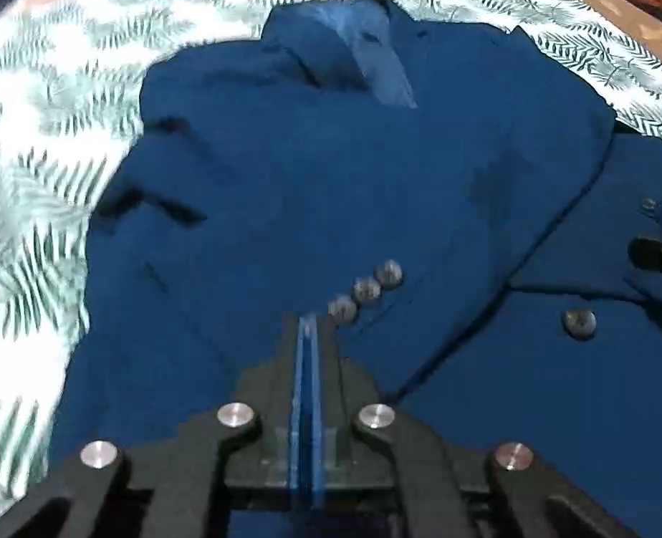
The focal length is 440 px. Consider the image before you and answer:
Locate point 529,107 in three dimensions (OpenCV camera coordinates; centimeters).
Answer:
(17.8, -13.8, 34.3)

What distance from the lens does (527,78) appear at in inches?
14.88

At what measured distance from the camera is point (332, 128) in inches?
12.06

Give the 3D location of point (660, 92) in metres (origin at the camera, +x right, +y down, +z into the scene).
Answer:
(0.460, -0.223, 0.444)

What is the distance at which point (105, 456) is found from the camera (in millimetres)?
64

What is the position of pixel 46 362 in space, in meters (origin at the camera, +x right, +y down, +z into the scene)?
(-0.143, 0.052, 0.187)

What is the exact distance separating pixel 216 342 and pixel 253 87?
0.756 ft

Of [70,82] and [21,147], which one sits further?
[70,82]

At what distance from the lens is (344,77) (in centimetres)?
35.5

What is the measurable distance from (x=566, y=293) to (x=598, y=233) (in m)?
0.059

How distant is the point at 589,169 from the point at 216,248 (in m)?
0.258

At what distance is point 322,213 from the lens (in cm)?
24.5

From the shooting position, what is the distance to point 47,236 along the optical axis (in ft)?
0.791

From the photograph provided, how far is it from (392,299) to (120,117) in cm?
29.3

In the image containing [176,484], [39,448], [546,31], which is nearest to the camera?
[176,484]

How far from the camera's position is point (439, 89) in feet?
1.211

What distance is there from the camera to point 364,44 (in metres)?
0.409

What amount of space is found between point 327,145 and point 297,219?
0.079 meters

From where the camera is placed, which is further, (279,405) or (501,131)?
(501,131)

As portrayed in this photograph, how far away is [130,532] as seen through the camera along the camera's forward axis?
0.059 meters

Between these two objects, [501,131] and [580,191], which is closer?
[580,191]

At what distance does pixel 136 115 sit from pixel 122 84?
0.077m

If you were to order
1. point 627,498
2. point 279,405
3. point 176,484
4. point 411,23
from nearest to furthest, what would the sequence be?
point 176,484
point 279,405
point 627,498
point 411,23
